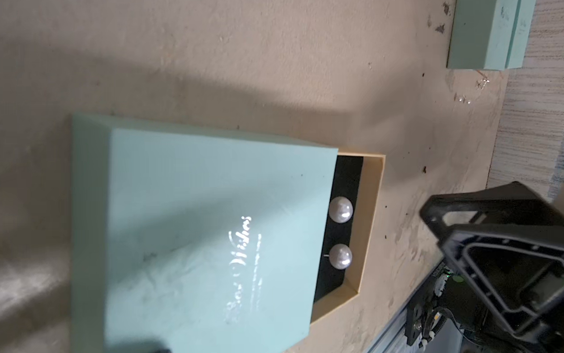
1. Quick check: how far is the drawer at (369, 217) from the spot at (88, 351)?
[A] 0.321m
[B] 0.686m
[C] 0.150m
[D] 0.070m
[C] 0.150m
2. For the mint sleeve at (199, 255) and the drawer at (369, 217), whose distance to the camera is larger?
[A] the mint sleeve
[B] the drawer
[B] the drawer
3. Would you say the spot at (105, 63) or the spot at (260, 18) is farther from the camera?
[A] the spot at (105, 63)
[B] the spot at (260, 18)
[B] the spot at (260, 18)
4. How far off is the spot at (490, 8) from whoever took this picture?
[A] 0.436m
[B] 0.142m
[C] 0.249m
[C] 0.249m
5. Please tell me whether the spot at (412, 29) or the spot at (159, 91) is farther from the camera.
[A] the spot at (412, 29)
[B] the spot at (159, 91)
[A] the spot at (412, 29)
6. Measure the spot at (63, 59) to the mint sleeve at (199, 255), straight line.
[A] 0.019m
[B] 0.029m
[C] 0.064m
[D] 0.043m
[C] 0.064m
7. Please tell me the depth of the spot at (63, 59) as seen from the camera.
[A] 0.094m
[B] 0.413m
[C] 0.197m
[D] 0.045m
[A] 0.094m
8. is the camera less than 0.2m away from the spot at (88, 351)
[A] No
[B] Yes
[B] Yes
